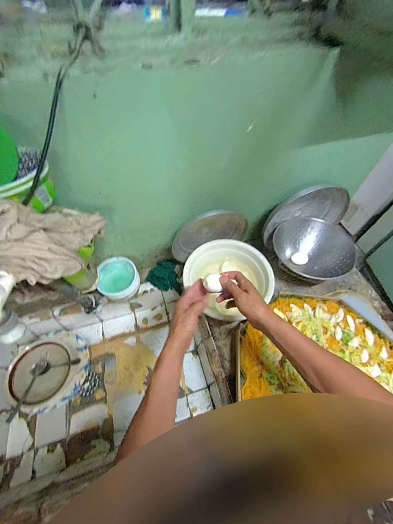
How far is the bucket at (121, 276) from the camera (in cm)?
63.8
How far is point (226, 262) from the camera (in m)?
0.618
